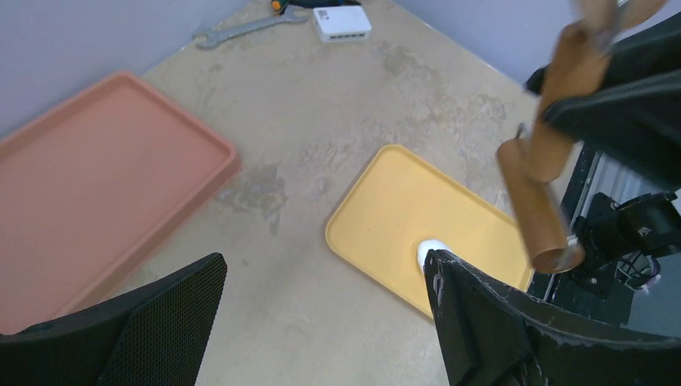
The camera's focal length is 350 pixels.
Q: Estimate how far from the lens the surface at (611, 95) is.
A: I'd say 16.4 cm.
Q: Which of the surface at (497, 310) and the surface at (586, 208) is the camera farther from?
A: It would be the surface at (586, 208).
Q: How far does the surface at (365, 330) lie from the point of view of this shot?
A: Approximately 47.1 cm.
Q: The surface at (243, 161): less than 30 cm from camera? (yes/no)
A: No.
